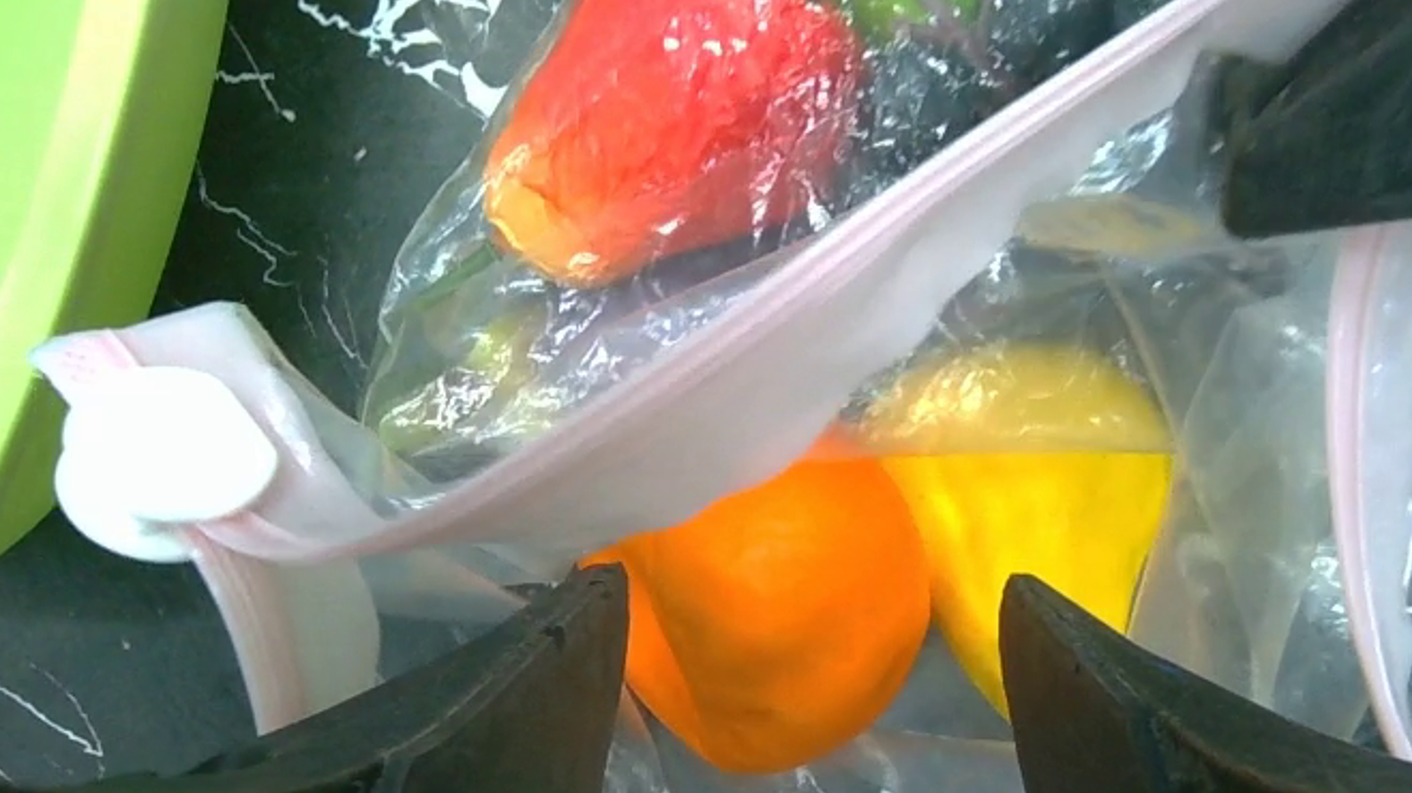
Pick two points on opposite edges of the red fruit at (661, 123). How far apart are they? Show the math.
Physical size ≈ 6.4 cm
Edge pixels: (508, 123), (851, 123)
Size in the image = 851 - 508 = 343 px
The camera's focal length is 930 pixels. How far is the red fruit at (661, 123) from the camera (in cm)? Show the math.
Depth = focal length · physical size / size in the image = 930 · 6.4 / 343 = 17.4 cm
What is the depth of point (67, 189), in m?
0.140
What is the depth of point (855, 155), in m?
0.167
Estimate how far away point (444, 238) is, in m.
0.223
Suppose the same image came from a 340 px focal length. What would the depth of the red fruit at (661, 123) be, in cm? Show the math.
Depth = focal length · physical size / size in the image = 340 · 6.4 / 343 = 6.3 cm
